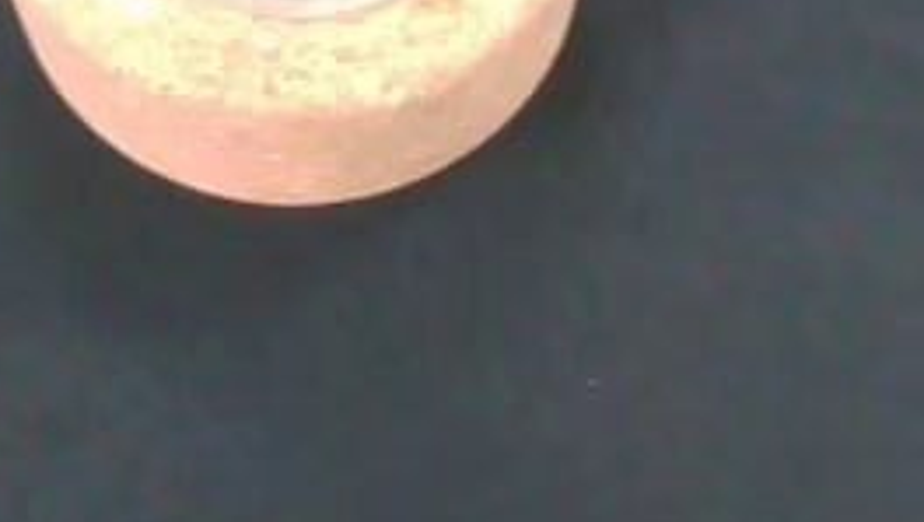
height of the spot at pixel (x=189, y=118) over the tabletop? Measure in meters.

0.022 meters

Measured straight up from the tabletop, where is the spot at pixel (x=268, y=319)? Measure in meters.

0.000 meters

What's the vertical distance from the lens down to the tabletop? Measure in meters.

0.269 meters

